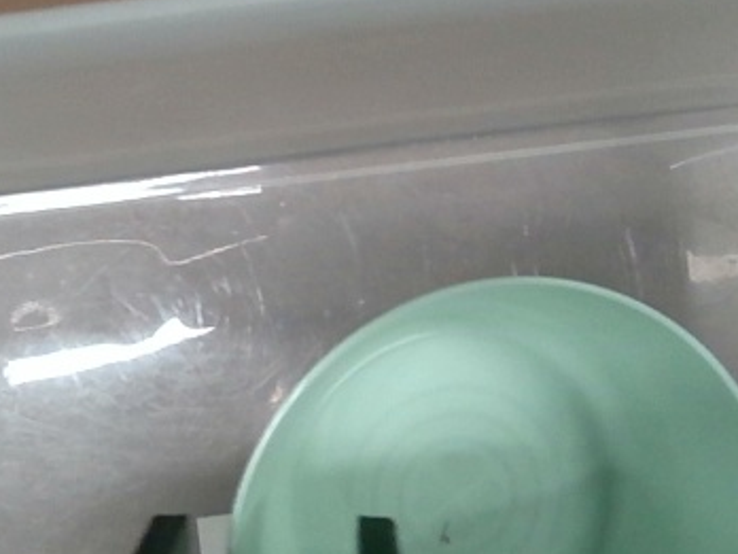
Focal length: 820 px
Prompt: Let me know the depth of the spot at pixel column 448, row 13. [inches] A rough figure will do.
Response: 5 in

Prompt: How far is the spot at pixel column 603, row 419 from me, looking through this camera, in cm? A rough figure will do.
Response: 21 cm

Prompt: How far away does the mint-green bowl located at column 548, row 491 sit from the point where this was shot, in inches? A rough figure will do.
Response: 9 in

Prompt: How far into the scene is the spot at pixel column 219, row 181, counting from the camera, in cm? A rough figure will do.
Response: 22 cm

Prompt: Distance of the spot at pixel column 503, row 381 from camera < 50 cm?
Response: yes

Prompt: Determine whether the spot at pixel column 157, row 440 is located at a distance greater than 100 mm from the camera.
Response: yes

